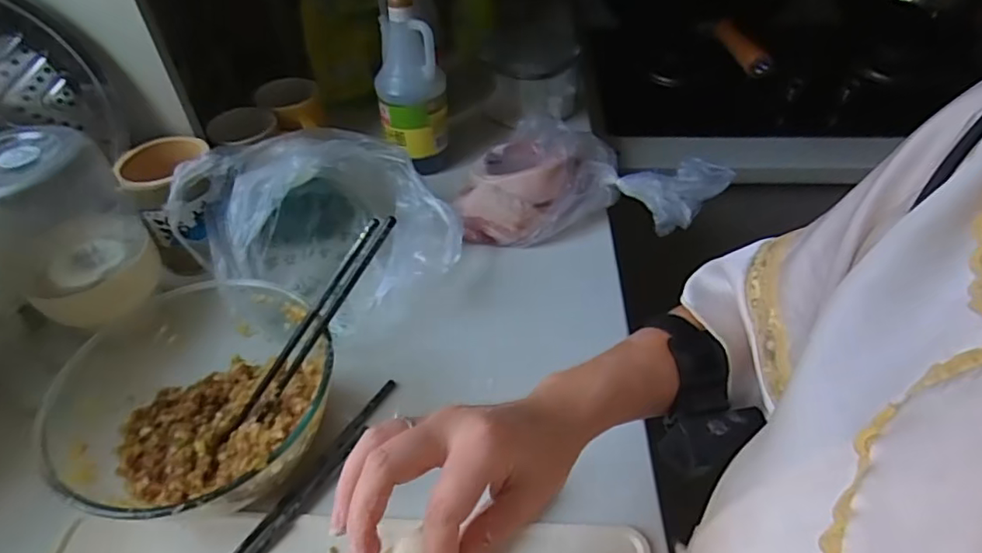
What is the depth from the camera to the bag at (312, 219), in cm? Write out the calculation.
Opposite edges: (193, 159), (447, 273)
Actual span across the view ≈ 29.4 cm
Span in pixels = sqrt((447 - 193)^2 + (273 - 159)^2) = 278 px
Focal length ≈ 570 px
Distance from the camera = focal length * actual span / span in pixels = 570 * 29.4 / 278 = 60.3 cm
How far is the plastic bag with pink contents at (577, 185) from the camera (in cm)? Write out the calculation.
Opposite edges: (457, 198), (734, 174)
Actual span across the view ≈ 33.3 cm
Span in pixels = sqrt((734 - 457)^2 + (198 - 174)^2) = 278 px
Distance from the camera = focal length * actual span / span in pixels = 570 * 33.3 / 278 = 68.3 cm
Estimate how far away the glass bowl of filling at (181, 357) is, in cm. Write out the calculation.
Opposite edges: (41, 402), (327, 402)
Actual span across the view ≈ 22.7 cm
Span in pixels = 327 - 41 = 286 px
Distance from the camera = focal length * actual span / span in pixels = 570 * 22.7 / 286 = 45.2 cm
